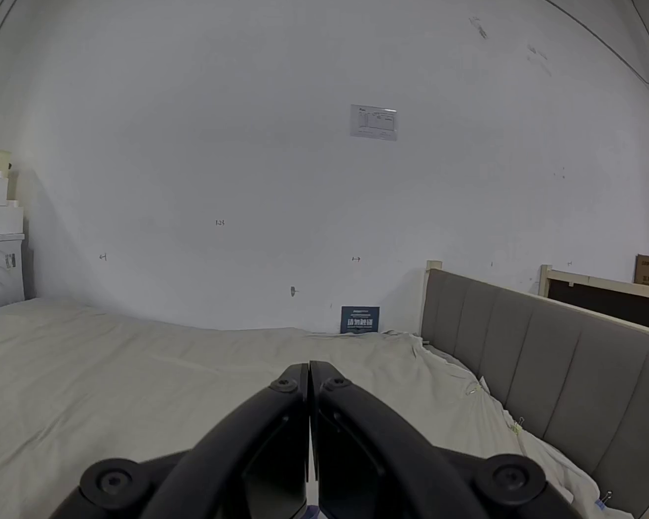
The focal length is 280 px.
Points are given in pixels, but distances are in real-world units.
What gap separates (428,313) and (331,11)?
158.9cm

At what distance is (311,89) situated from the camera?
3.754ft

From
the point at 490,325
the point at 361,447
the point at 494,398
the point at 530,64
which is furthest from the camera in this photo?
the point at 530,64

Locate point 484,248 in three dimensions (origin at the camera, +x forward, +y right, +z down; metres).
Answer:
(1.302, 0.829, -0.046)

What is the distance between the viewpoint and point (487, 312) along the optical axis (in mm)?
718

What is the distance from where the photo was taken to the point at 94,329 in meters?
0.852

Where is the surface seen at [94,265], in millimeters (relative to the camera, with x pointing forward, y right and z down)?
(1121, -1177, 49)

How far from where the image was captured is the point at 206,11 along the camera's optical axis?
103.0cm

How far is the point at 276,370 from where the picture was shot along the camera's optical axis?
2.667 ft

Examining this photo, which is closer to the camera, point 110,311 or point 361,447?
point 361,447

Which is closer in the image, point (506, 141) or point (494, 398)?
point (494, 398)

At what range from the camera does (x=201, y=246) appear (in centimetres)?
117.0

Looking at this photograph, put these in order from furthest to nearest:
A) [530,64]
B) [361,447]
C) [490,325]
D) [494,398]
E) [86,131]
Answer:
1. [530,64]
2. [86,131]
3. [490,325]
4. [494,398]
5. [361,447]

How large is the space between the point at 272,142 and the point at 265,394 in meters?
1.229

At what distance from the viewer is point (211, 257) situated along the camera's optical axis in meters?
1.179

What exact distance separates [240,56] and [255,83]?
0.610 feet

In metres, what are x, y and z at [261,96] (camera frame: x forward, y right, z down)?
(1.126, -0.288, -0.750)

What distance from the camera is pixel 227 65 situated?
1.088 metres

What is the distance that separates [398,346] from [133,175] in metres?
1.411

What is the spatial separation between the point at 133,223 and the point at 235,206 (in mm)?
525

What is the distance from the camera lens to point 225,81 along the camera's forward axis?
3.604 ft

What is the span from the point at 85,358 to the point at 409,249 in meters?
1.351

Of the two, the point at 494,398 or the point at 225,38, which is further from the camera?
the point at 225,38
